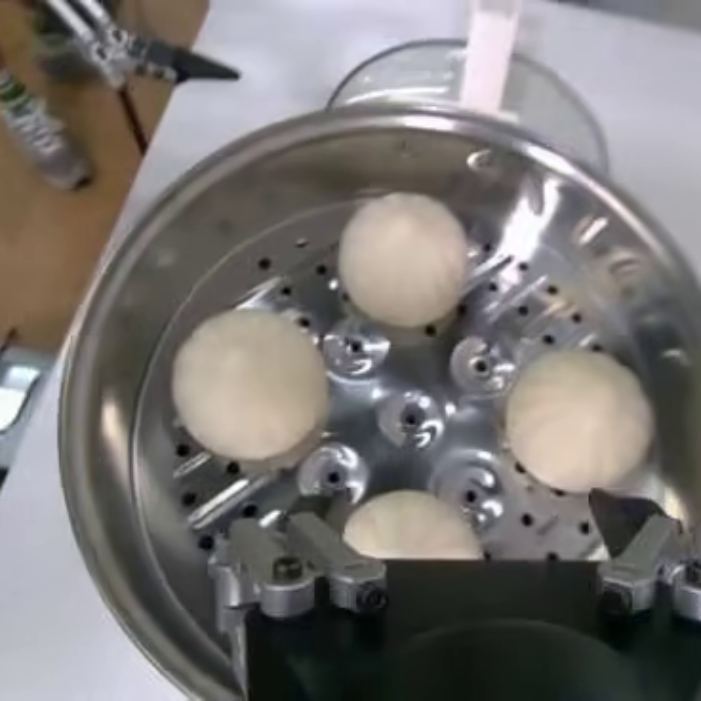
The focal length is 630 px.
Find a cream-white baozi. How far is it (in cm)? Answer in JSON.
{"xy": [404, 263], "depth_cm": 33.5}
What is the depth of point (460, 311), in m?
0.370
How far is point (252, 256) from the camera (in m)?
0.365
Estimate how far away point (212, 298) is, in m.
0.351
